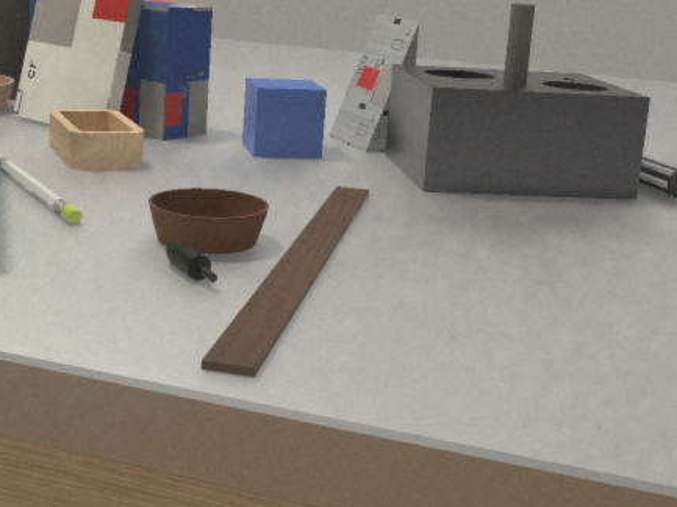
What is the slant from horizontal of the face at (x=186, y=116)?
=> 90°
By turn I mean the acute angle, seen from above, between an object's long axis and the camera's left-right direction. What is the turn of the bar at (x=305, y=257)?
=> 81°
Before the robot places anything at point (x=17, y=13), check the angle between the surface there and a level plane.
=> 90°
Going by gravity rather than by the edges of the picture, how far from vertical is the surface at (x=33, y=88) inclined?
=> 14°
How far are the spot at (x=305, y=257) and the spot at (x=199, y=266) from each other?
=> 0.055 metres
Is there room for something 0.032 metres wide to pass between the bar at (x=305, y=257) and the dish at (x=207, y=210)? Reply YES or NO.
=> NO
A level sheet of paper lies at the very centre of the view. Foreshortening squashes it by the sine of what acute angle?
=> 16°
